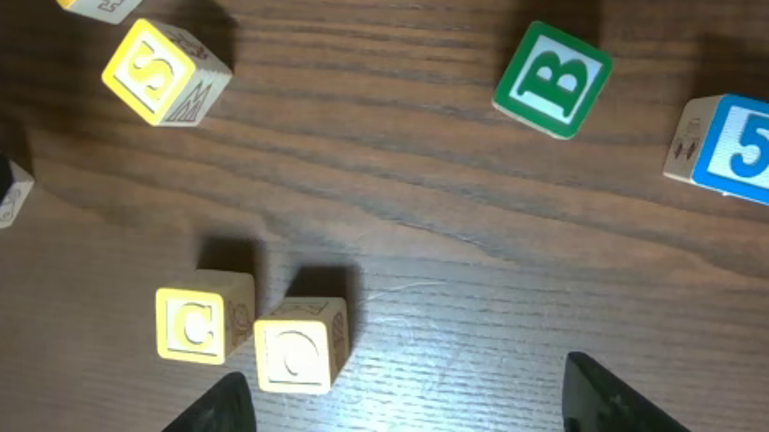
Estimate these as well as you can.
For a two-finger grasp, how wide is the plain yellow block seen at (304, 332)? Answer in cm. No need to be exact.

Approx. 4cm.

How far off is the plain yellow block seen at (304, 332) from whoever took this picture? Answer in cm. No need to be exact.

Approx. 20cm.

